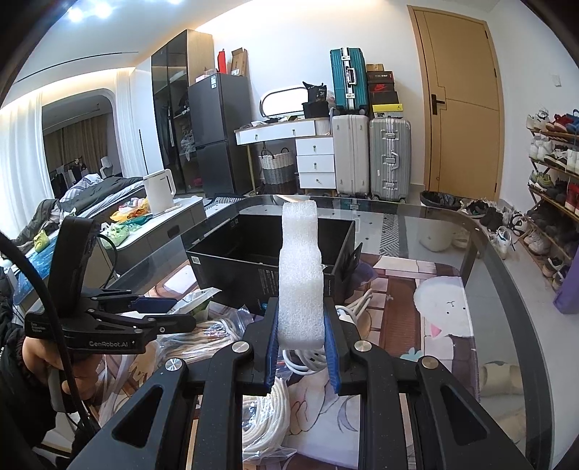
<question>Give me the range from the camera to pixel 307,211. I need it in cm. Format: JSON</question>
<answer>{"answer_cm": 14.2}</answer>
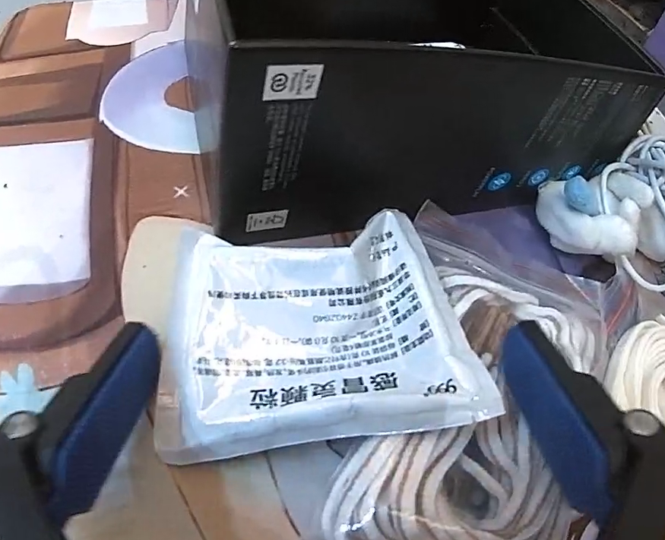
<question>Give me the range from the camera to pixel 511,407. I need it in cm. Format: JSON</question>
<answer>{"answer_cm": 11.5}</answer>
